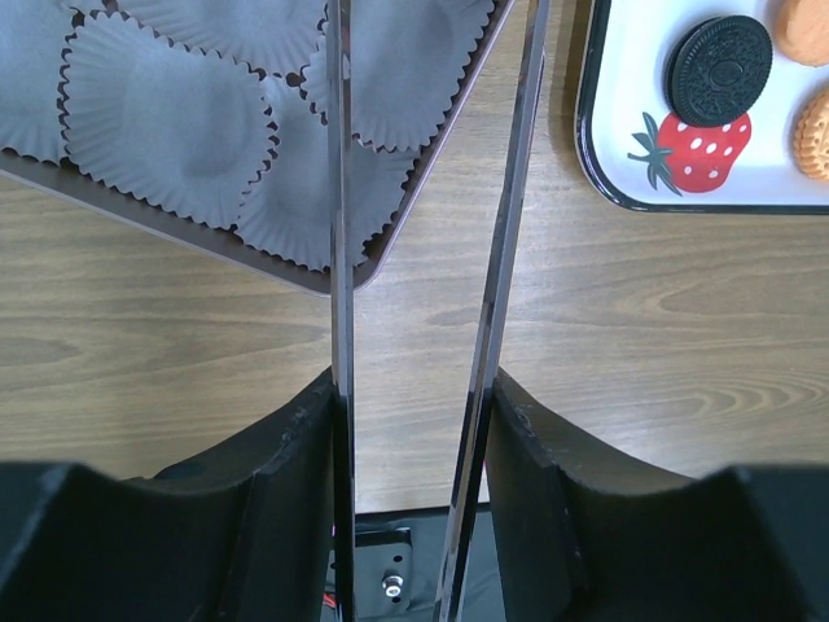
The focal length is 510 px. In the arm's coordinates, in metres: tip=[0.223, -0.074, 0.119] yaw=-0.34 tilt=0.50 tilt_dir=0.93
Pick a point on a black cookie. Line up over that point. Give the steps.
Black cookie: at (718, 71)
Going straight down, the gripper lands at: (378, 263)
Gap right in the picture: about 0.154 m
Gap up in the picture: about 0.085 m
Picture right, in the arm's axes = (cos(yaw), sin(yaw)) = (cos(-0.34), sin(-0.34)) = (0.943, -0.333)
Picture up, in the arm's axes = (-sin(yaw), cos(yaw)) = (0.333, 0.943)
Move = gap right * picture right + gap up * picture up = 0.154 * (0.943, -0.333) + 0.085 * (0.333, 0.943) = (0.174, 0.029) m
New position = tip + move = (0.223, -0.074) + (0.174, 0.029) = (0.397, -0.045) m
Distance to move = sqrt(0.174^2 + 0.029^2) = 0.176 m
Lined up to begin with (within 0.02 m)? 0.176 >= 0.02, so no
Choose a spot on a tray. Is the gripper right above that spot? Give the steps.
Tray: at (635, 33)
Going straight down, the gripper lands at: (378, 263)
Gap right in the picture: about 0.118 m
Gap up in the picture: about 0.101 m
Picture right, in the arm's axes = (cos(yaw), sin(yaw)) = (cos(-0.34), sin(-0.34)) = (0.943, -0.333)
Picture up, in the arm's axes = (-sin(yaw), cos(yaw)) = (0.333, 0.943)
Move = gap right * picture right + gap up * picture up = 0.118 * (0.943, -0.333) + 0.101 * (0.333, 0.943) = (0.145, 0.056) m
New position = tip + move = (0.223, -0.074) + (0.145, 0.056) = (0.368, -0.018) m
Distance to move = sqrt(0.145^2 + 0.056^2) = 0.155 m
Lined up (within 0.02 m)? 0.155 >= 0.02, so no
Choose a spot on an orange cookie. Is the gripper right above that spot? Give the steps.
Orange cookie: at (801, 29)
Going straight down, the gripper lands at: (378, 263)
Gap right in the picture: about 0.188 m
Gap up in the picture: about 0.101 m
Picture right, in the arm's axes = (cos(yaw), sin(yaw)) = (cos(-0.34), sin(-0.34)) = (0.943, -0.333)
Picture up, in the arm's axes = (-sin(yaw), cos(yaw)) = (0.333, 0.943)
Move = gap right * picture right + gap up * picture up = 0.188 * (0.943, -0.333) + 0.101 * (0.333, 0.943) = (0.211, 0.033) m
New position = tip + move = (0.223, -0.074) + (0.211, 0.033) = (0.434, -0.041) m
Distance to move = sqrt(0.211^2 + 0.033^2) = 0.214 m
Lined up (within 0.02 m)? 0.214 >= 0.02, so no
